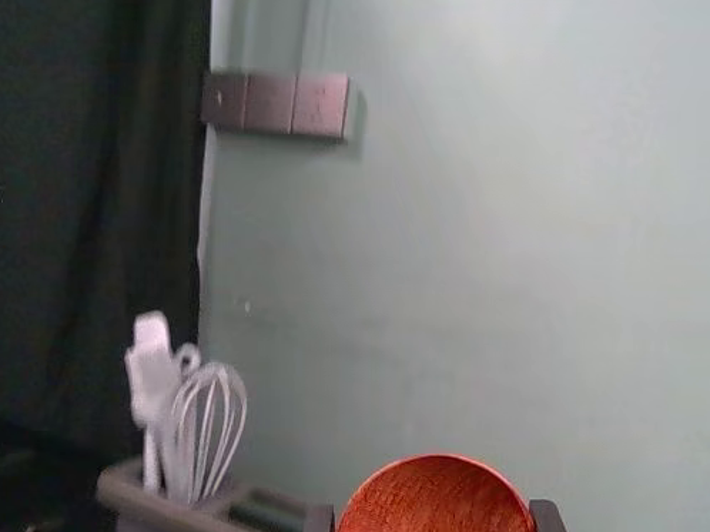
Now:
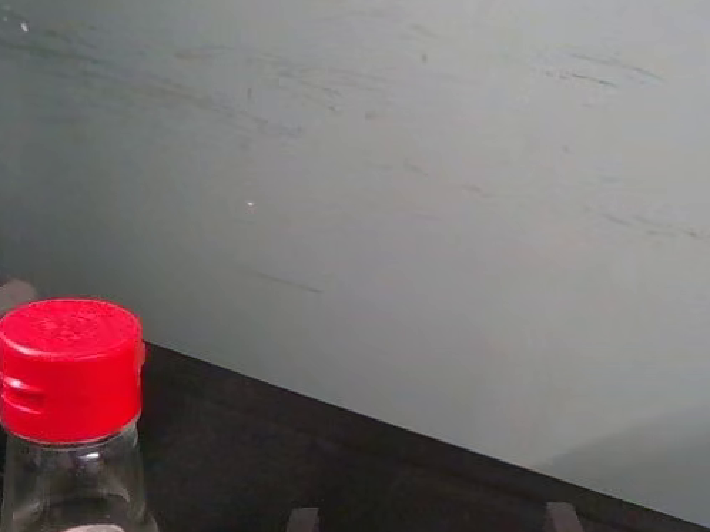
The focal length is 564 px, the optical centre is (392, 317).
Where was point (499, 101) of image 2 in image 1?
[610, 353]
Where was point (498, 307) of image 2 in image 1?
[624, 514]
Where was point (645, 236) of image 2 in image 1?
out of view
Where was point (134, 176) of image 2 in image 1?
[318, 408]
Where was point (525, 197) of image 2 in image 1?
[638, 424]
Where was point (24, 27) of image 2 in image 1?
[247, 306]
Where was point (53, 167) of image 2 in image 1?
[253, 401]
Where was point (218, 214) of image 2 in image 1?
[384, 438]
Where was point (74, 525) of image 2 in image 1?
out of view
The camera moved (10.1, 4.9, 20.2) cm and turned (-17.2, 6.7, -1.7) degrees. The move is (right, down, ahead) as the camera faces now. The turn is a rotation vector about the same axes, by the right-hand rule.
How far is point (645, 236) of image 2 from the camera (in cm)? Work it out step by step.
Match in image 1: out of view, so can't triangulate
Depth ≈ 61.0 cm
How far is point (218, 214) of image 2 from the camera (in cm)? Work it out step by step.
Match in image 1: (384, 438)
Lens distortion: small
Corrected for the turn = (384, 438) rotated by (17.2, -6.7, 1.7) degrees = (317, 266)
Parallax in x = 317 - 218 = 99 px
Pixels from centre = 317 - 392 = -75 px
Depth = (focal length * move right - pixels from centre * move ahead) / parallax = (564 * 10.1 - (-75) * 20.2) / 99 = (5696.4 - (-1515)) / 99 = 7211.4 / 99 = 72.8 cm
